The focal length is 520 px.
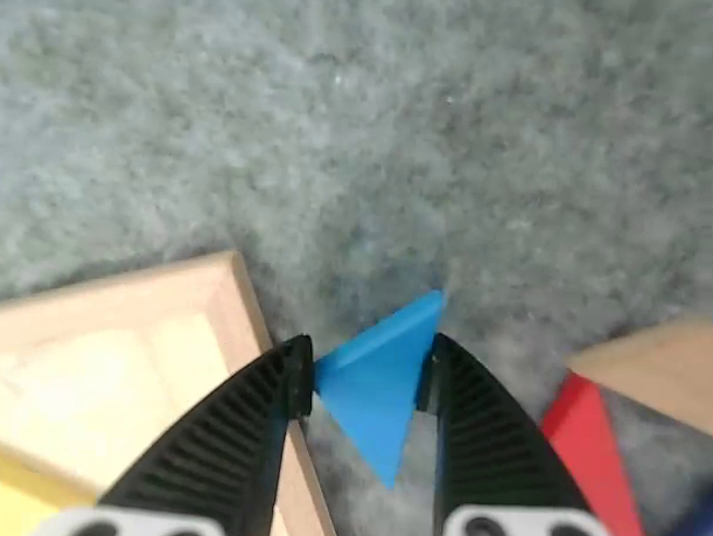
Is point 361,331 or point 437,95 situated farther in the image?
point 361,331

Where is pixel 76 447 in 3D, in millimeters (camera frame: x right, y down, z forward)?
(-75, 48, 143)

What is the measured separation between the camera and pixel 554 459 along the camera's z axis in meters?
0.087

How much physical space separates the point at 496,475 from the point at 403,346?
0.037 meters

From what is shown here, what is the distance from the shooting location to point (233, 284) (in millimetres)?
118

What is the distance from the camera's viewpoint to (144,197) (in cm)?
12.0

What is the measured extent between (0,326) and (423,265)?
0.100 meters

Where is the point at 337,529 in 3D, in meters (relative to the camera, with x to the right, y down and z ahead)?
(-0.005, 0.075, 0.151)

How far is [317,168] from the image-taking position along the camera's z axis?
0.380 ft

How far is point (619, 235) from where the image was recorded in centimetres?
11.8

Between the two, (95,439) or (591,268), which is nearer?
(591,268)

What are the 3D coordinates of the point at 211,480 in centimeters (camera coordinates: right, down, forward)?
(-2.3, 3.3, 8.3)

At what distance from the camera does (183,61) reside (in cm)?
10.9

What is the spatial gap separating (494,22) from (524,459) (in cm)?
8.2

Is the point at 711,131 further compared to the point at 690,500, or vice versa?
the point at 690,500

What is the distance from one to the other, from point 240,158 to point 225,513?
0.071 meters

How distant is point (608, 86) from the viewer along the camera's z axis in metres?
0.107

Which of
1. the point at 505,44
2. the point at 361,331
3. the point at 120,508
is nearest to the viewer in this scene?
the point at 120,508

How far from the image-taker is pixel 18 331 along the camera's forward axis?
0.414 feet

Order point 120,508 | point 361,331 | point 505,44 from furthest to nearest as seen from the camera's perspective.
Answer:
point 361,331, point 505,44, point 120,508

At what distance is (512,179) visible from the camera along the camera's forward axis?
114 mm

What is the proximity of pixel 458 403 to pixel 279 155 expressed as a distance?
64mm
